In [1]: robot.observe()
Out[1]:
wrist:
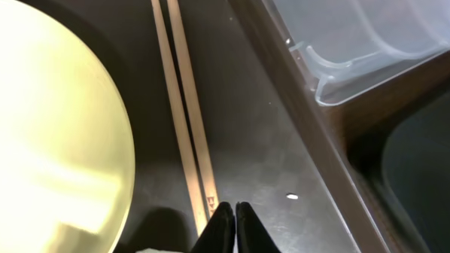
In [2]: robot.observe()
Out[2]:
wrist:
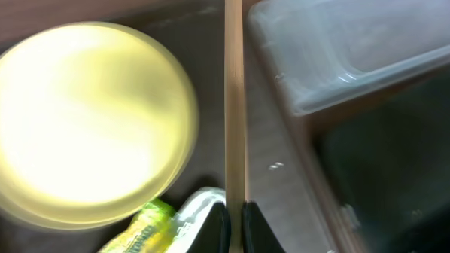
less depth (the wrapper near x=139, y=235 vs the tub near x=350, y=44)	the wrapper
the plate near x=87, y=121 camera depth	237 millimeters
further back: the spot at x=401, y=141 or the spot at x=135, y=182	the spot at x=401, y=141
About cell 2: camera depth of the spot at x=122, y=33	237 millimeters
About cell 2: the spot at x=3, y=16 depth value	246 millimeters
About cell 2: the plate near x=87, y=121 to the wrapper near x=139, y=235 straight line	117 millimeters
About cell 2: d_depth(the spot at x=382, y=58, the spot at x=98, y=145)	60 millimeters
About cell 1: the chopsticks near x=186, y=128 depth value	149 millimeters
